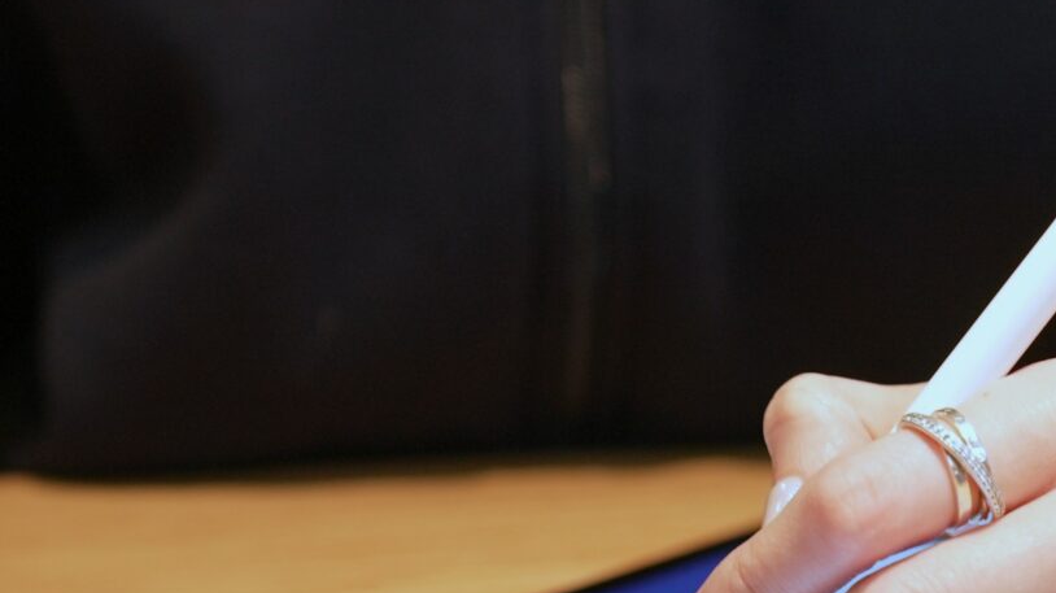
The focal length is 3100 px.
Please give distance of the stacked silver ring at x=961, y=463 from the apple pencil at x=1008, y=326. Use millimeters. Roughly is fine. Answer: approx 42 mm
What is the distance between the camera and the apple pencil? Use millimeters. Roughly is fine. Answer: Depth: 516 mm.
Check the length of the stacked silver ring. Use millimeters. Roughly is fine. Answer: That's around 19 mm.
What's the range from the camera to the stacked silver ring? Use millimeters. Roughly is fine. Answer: 483 mm, roughly.
